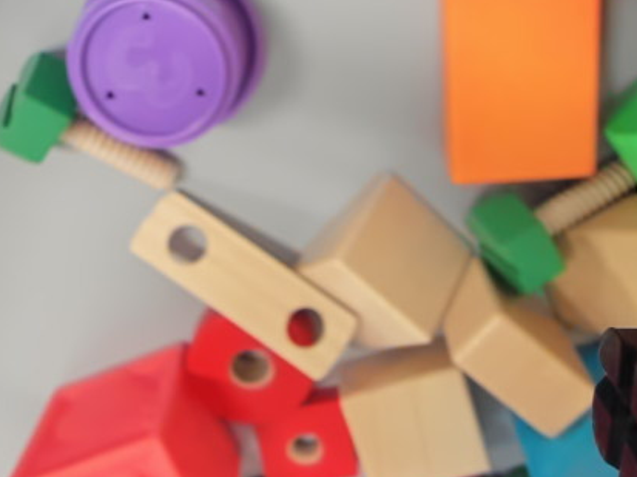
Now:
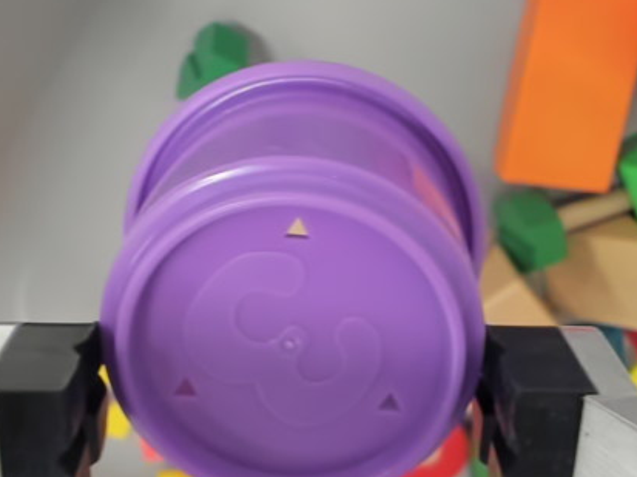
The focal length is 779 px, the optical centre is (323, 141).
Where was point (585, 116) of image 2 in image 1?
[542, 82]
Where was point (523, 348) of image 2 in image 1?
on the gripper
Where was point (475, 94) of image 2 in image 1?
[402, 81]
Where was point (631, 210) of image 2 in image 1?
[635, 187]
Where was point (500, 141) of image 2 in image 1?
[445, 134]
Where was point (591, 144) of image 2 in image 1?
[559, 116]
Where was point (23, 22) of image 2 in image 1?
out of view
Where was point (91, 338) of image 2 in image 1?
on the gripper
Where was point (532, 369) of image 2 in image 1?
on the gripper
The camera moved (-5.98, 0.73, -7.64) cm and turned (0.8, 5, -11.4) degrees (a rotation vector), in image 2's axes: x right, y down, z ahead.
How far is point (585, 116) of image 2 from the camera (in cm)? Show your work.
Match in image 1: (542, 82)
Lens distortion: small
Corrected for the turn = (542, 82) rotated by (-0.8, -5, 11.4) degrees = (477, 131)
Shift in x = 477 − 585 = -108 px
Pixels from centre = 477 − 323 = 154 px
Depth = (focal length × move right − pixels from centre × move ahead) ÷ shift = (779 × (-5.98) − 154 × (-7.64)) ÷ (-108) = (-4658.42 − (-1176.56)) ÷ (-108) = -3481.86 ÷ (-108) = 32.2 cm
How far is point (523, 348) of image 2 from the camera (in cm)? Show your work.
Match in image 1: it moves with the camera, so can't triangulate
Depth by eye ≈ 10.8 cm
